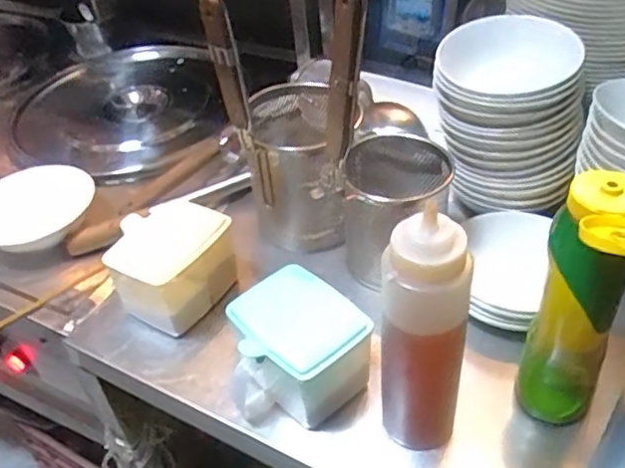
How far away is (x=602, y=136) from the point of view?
24.53 inches

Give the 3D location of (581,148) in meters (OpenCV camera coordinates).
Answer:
(0.283, -0.090, 0.663)

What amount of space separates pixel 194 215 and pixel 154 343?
140 millimetres

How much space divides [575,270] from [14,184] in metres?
0.66

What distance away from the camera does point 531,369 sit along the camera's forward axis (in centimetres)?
54.7

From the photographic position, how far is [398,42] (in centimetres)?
96.4

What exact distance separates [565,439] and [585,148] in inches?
11.66

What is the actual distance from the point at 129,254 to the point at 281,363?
8.41 inches

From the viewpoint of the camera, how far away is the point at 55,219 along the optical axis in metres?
0.79

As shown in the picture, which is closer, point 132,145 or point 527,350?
point 527,350

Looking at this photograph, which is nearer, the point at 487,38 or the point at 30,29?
the point at 487,38

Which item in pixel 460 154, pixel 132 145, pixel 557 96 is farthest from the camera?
pixel 132 145

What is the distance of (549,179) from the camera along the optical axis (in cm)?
69.1

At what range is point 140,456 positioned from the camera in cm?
81.5

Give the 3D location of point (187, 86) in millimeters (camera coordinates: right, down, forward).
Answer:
(-210, -250, 1078)

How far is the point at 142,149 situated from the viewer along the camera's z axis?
0.99 meters

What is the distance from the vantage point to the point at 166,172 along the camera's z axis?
0.88m

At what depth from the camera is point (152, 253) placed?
2.108 ft

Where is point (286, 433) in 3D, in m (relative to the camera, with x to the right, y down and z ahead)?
(-0.023, 0.181, 0.577)

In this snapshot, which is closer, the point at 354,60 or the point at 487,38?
the point at 354,60

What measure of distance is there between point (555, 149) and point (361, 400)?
33.5cm

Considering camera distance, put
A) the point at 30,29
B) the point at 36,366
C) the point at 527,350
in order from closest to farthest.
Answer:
the point at 527,350
the point at 36,366
the point at 30,29

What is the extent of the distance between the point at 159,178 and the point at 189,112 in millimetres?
210
